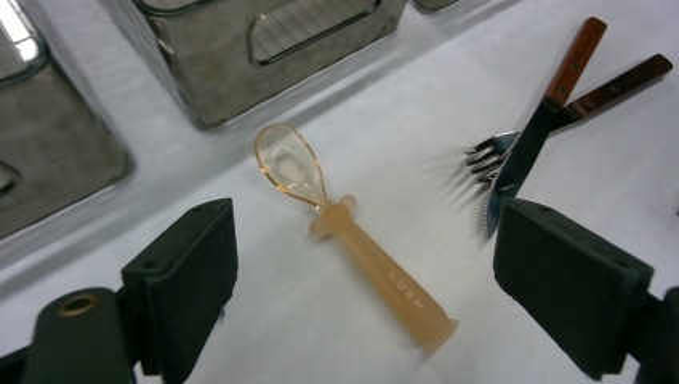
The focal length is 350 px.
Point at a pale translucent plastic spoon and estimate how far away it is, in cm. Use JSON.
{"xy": [285, 157], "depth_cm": 18.6}
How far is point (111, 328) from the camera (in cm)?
5.5
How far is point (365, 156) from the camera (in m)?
0.194
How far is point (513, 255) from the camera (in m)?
0.090
